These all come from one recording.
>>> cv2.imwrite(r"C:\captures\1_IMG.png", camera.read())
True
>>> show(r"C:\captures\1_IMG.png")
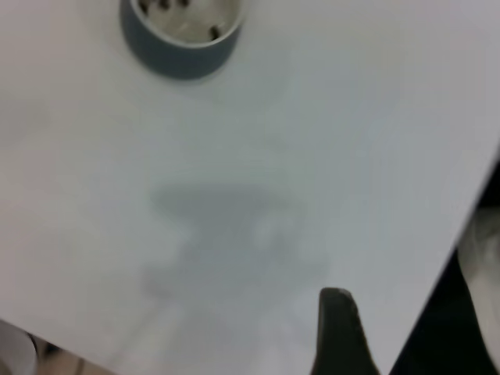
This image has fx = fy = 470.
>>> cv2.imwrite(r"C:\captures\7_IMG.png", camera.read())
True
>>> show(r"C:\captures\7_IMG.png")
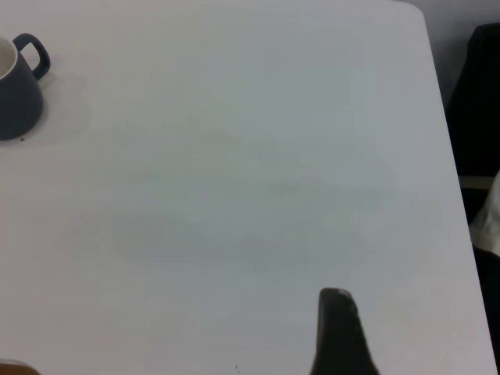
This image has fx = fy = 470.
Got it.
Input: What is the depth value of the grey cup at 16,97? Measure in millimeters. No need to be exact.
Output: 503 mm
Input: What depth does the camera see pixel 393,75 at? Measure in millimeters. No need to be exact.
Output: 639 mm
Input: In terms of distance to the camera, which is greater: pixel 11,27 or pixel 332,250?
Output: pixel 11,27
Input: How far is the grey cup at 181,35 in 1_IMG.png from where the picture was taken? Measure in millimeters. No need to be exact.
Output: 412 mm
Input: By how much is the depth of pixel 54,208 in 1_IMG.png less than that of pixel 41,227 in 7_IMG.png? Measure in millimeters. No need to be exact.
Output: 105 mm
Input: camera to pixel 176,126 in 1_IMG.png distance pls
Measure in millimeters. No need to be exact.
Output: 413 mm
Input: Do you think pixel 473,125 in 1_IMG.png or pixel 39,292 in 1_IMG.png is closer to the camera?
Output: pixel 39,292 in 1_IMG.png
